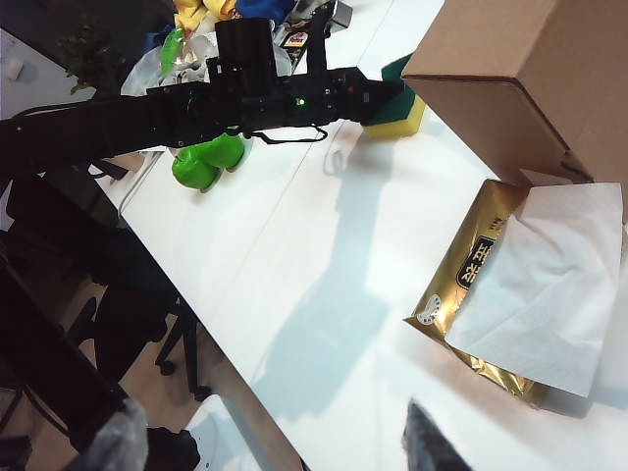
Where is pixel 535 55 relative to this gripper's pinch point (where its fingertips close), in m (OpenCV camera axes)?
(0.116, -0.126, 0.126)

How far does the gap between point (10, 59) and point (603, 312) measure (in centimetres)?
369.5

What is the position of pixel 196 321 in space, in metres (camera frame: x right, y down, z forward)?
(-0.605, 0.429, 2.199)

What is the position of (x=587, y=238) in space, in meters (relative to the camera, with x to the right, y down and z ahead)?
(0.166, 0.003, 0.278)

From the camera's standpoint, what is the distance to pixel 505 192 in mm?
333

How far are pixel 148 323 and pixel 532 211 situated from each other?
5.744 ft

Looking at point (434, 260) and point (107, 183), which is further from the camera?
point (107, 183)

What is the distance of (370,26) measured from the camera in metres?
0.699

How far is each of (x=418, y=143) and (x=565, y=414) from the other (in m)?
0.312

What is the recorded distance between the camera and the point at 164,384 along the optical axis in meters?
2.281

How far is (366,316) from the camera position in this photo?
1.496 feet

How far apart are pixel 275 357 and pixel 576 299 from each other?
13.72 inches

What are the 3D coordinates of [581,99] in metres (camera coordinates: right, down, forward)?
(0.144, -0.074, 0.247)

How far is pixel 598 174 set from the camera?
0.277 meters

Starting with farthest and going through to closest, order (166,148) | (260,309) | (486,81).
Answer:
1. (166,148)
2. (260,309)
3. (486,81)

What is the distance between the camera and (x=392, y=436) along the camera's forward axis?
1.251ft

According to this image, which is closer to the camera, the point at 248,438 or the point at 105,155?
the point at 105,155

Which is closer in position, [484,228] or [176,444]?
[484,228]

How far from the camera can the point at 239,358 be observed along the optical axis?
0.579 meters

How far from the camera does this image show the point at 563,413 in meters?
0.300

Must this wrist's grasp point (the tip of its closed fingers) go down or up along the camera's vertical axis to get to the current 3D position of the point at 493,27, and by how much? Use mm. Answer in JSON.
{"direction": "up", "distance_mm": 150}

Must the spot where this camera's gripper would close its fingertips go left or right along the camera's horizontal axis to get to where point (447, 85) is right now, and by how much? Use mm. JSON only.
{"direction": "right", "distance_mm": 85}

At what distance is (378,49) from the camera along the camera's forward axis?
653mm

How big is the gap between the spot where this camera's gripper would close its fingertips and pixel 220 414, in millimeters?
522

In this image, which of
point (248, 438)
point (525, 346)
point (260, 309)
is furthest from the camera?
point (260, 309)

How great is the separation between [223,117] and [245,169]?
34.5 cm

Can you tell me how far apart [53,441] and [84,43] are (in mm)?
2680
